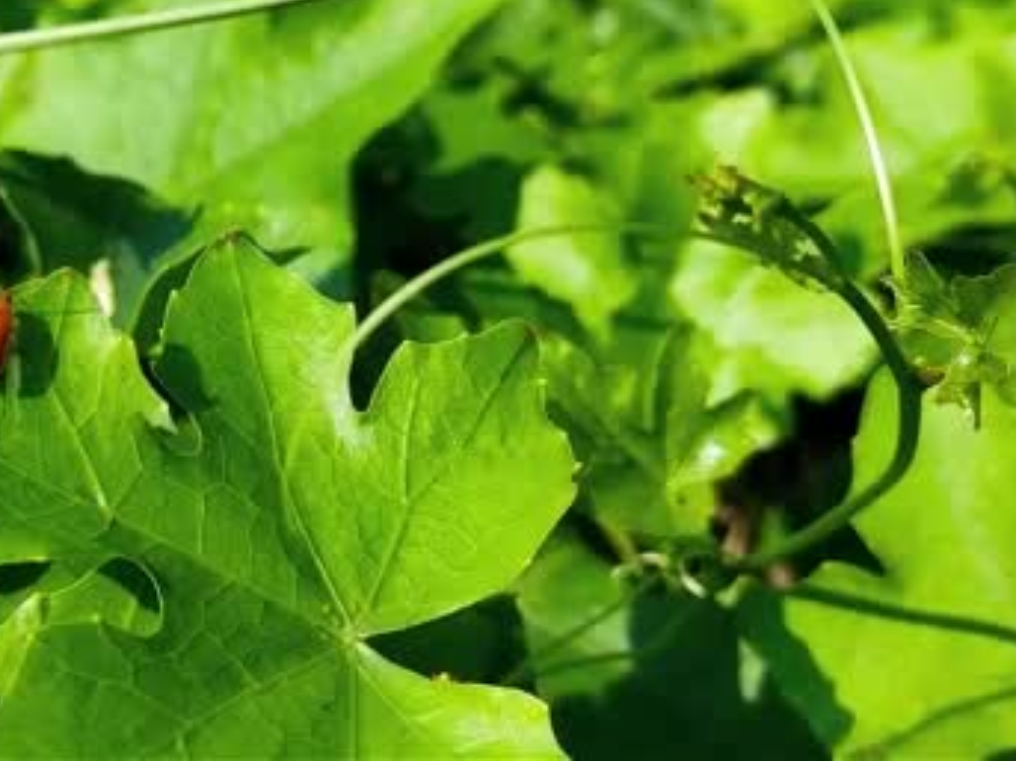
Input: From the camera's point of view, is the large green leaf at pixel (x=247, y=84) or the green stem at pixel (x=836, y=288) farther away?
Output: The large green leaf
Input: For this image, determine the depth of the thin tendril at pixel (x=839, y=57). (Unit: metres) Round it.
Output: 0.28 metres
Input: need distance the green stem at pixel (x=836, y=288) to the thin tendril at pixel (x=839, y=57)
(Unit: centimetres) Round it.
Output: 4 centimetres
